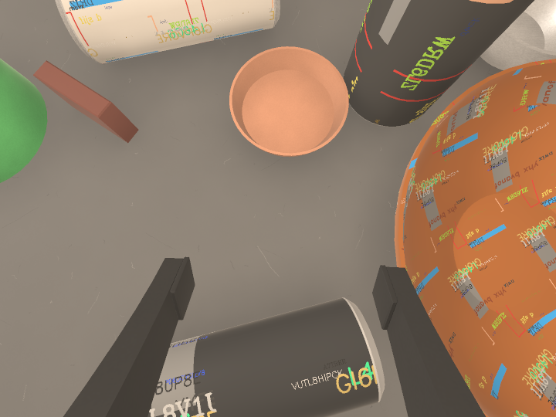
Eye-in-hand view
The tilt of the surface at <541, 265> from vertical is 90°.
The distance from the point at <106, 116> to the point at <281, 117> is 4 inches.
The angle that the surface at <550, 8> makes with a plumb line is 36°.
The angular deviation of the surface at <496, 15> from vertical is 0°.
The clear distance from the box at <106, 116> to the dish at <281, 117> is 3 inches.
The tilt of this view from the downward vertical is 11°.
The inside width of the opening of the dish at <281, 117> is 3 inches.
